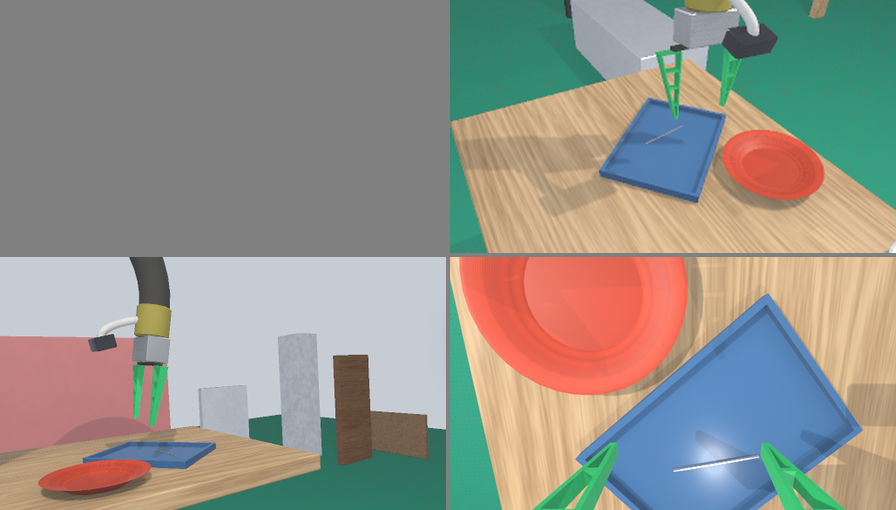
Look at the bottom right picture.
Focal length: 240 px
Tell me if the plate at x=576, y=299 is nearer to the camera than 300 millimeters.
yep
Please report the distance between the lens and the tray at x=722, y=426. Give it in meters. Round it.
around 0.22 meters
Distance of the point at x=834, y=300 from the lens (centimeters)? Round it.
around 20 centimeters
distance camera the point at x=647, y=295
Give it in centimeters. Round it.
around 19 centimeters
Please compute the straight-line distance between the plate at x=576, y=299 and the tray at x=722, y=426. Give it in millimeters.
around 163 millimeters
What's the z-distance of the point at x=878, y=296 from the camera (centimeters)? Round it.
around 20 centimeters
